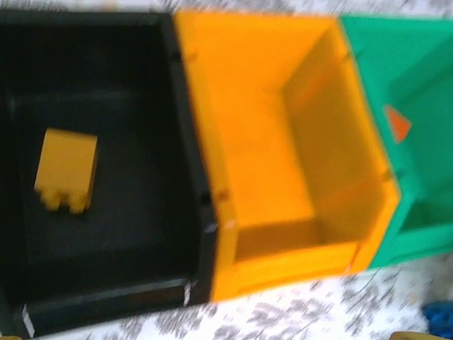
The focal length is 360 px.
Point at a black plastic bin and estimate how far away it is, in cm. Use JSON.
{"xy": [100, 75], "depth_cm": 25.3}
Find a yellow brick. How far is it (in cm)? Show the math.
Pixel: (65, 175)
Opposite edges: (60, 204), (72, 132)
Apparent size = √((72 - 60)² + (204 - 132)²) = 73 px
Real size ≈ 4.7 cm
Depth = focal length · real size / apparent size = 360 · 4.7 / 73 = 23.2 cm
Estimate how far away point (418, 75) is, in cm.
32.0
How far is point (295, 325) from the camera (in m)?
0.272
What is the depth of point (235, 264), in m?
0.221
